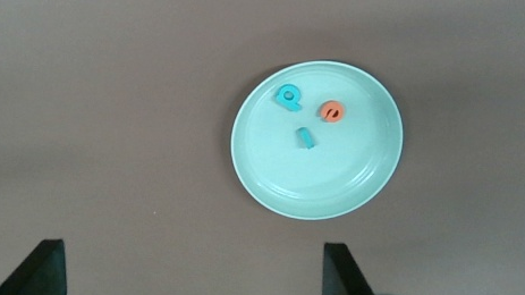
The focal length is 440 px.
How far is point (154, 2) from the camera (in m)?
0.482
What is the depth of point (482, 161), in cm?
53.9
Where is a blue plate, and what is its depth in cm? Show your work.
Location: (308, 167)
Edge pixels: (231, 140), (401, 140)
Apparent span = 401 − 231 = 170 px
Physical span ≈ 19.6 cm
Depth = focal length × physical span / apparent span = 440 × 19.6 / 170 = 50.7 cm
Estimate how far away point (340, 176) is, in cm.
54.0
